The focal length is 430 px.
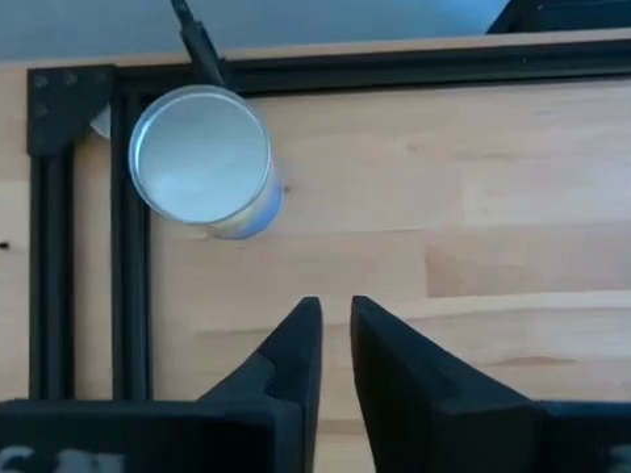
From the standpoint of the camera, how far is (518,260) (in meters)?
0.30

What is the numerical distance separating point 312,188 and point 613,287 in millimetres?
217

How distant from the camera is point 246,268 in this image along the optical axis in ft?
0.96

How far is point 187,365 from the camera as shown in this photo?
28.7 cm

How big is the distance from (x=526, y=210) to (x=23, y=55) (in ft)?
4.49

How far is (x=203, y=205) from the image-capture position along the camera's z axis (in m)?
0.20

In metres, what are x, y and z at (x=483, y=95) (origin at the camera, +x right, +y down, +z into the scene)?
(0.118, -0.100, 0.308)

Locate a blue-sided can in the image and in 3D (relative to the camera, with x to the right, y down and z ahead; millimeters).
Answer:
[203,164], at (-54, -35, 203)

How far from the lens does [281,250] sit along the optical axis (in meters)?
0.29

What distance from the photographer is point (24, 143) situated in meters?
0.29

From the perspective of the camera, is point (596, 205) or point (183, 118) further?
point (596, 205)

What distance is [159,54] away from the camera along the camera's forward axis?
29.8cm

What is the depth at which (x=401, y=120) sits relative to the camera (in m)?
0.30

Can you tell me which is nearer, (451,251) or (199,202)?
(199,202)

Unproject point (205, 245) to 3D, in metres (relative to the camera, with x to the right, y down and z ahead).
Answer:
(-0.077, 0.006, 0.294)

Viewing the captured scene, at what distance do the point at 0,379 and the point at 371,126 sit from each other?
0.31m

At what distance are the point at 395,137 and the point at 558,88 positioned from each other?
0.12 metres
